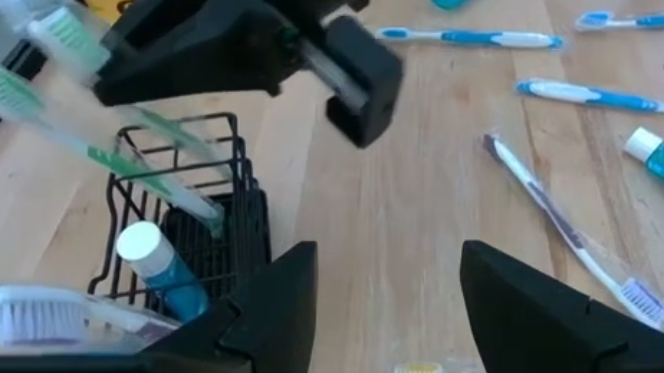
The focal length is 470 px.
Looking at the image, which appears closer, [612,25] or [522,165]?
[522,165]

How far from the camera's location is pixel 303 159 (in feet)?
1.294

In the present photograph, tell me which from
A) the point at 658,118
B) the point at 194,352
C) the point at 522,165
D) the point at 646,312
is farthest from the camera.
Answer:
the point at 658,118

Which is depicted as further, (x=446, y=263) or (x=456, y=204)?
(x=456, y=204)

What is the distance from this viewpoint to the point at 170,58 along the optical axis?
19.3 centimetres

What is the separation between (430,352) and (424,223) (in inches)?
3.76

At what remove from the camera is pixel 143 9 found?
0.660ft

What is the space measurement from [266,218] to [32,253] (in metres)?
0.179

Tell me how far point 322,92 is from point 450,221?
17.7cm

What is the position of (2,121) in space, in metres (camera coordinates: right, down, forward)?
(-0.312, -0.062, 0.443)

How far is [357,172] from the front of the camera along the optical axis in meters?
0.383

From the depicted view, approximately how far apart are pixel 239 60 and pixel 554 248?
0.256 meters

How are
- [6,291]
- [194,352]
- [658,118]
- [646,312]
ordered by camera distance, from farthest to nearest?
[658,118]
[646,312]
[6,291]
[194,352]

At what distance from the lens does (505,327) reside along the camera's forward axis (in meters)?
0.083

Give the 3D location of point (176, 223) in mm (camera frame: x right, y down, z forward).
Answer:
(-119, 28, 359)

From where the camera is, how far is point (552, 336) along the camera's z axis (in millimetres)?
67

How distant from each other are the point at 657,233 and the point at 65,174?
472 mm

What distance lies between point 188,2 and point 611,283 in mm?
308

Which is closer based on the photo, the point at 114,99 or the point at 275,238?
the point at 114,99

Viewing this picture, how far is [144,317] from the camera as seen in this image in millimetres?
183

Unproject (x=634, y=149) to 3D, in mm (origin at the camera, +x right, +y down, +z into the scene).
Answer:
(243, -29, 364)

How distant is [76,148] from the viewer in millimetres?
246

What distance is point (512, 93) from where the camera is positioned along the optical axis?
1.391ft
